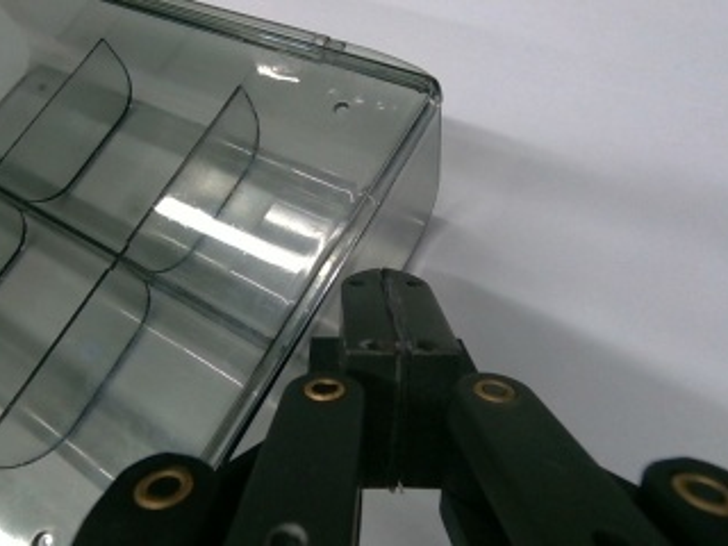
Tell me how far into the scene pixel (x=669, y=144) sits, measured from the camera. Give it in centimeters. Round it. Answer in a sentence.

The distance from the camera to pixel (x=669, y=144) is 14 centimeters.

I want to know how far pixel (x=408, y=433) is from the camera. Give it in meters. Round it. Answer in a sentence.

Pixel (x=408, y=433) has a depth from the camera of 0.08 meters.

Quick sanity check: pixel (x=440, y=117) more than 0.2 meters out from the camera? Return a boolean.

False

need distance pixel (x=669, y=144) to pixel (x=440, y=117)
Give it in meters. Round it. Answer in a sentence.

As the crow flies, pixel (x=669, y=144) to pixel (x=440, y=117) is 0.06 meters.

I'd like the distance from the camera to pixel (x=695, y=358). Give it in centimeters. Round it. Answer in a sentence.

The z-distance from the camera to pixel (x=695, y=358) is 12 centimeters.

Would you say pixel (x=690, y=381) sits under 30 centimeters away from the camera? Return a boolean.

True

